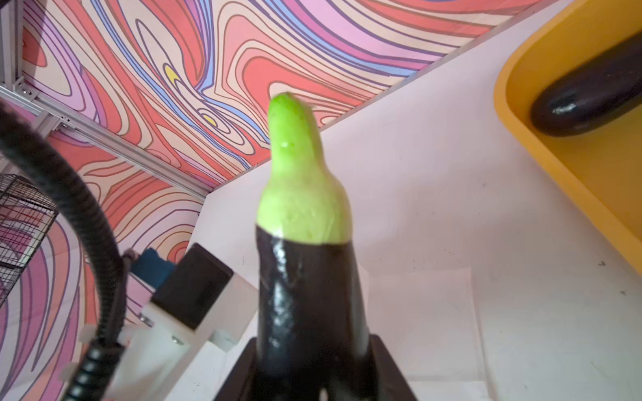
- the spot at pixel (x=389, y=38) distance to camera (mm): 376
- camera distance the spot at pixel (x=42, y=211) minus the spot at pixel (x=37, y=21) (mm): 81
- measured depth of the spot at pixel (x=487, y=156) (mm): 257
